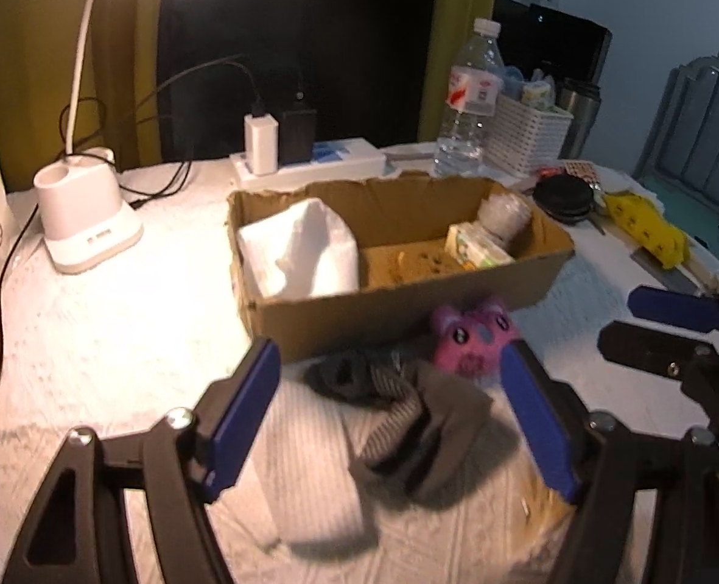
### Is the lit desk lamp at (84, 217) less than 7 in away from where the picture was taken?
no

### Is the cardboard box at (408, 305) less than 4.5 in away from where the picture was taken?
no

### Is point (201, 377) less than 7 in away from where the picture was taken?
no

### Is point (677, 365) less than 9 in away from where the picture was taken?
yes

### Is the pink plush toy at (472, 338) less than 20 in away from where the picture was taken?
yes

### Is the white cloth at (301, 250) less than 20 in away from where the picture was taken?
yes

